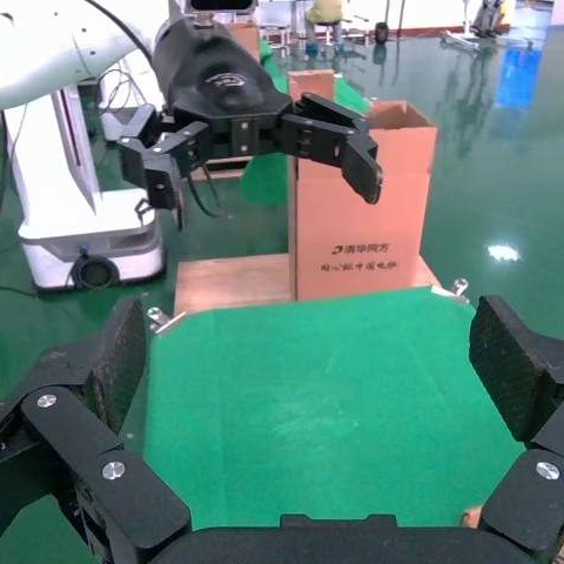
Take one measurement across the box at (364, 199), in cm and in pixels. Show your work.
Actual size ≈ 38.0 cm
Opposite edges: (290, 201), (427, 199)
Apparent size = √((427 - 290)² + (201 - 199)²) = 137 px
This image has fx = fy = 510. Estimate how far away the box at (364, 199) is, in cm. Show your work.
Depth = focal length · actual size / apparent size = 510 · 38.0 / 137 = 141.5 cm
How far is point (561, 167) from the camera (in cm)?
292.0
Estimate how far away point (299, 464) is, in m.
0.680
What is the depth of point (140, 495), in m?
0.079
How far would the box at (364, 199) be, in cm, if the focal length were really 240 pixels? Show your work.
Depth = focal length · actual size / apparent size = 240 · 38.0 / 137 = 66.6 cm
